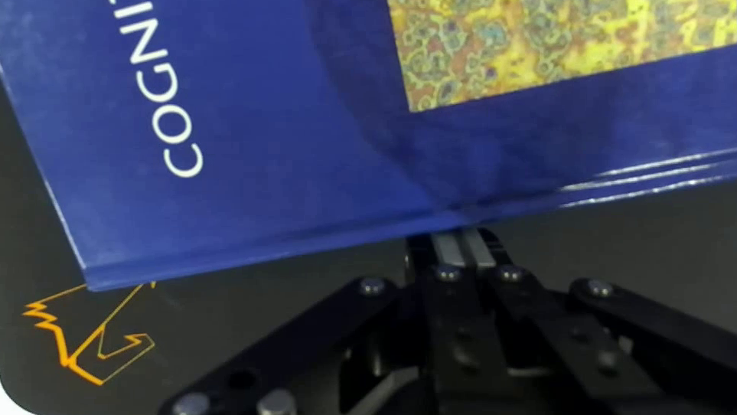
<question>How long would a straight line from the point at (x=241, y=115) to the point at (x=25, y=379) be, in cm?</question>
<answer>17.6 centimeters</answer>
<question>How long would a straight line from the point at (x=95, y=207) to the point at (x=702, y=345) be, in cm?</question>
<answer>15.3 centimeters</answer>
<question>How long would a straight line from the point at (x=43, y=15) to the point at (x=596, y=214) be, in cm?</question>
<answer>17.5 centimeters</answer>
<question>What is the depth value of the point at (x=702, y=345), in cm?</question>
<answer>10.2 centimeters</answer>
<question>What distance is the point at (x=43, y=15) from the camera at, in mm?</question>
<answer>132 millimeters</answer>
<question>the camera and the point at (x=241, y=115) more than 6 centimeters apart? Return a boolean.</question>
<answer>true</answer>
